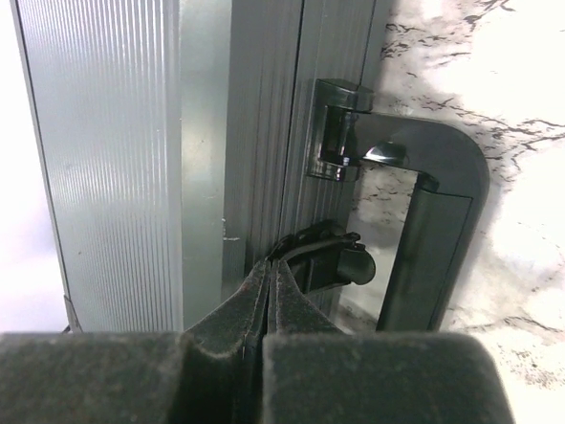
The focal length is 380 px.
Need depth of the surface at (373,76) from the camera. 16.1 centimeters or so.
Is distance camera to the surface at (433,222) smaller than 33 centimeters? yep
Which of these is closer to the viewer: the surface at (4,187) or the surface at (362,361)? The surface at (362,361), by the look of it.
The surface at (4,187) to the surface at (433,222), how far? They're about 70.0 centimeters apart.
